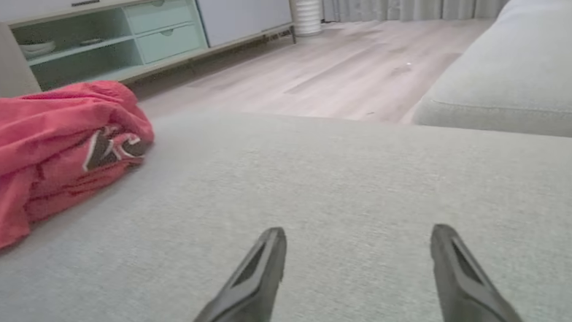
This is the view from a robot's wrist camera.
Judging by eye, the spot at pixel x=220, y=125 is 0.50 m from the camera.
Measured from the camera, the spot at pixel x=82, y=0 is 2.33 m away.
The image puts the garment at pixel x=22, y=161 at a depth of 0.32 m.
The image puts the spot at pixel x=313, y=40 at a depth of 3.32 m.
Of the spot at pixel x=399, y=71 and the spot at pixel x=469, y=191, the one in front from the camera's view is the spot at pixel x=469, y=191.
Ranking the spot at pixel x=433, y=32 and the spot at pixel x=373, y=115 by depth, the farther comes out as the spot at pixel x=433, y=32.
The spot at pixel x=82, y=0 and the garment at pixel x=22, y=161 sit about 2.37 m from each other.
